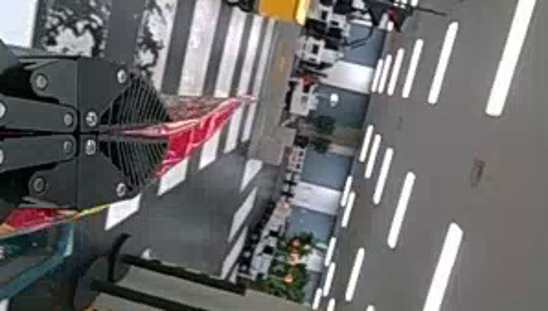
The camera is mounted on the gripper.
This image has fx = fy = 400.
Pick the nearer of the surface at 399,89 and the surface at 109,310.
The surface at 109,310 is the nearer one.

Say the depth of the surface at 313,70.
Somewhere near 10.07 m.

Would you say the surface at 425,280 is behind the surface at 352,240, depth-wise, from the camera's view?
No

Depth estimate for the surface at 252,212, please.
Close to 9.36 m.

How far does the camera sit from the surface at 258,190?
Somewhere near 9.32 m.

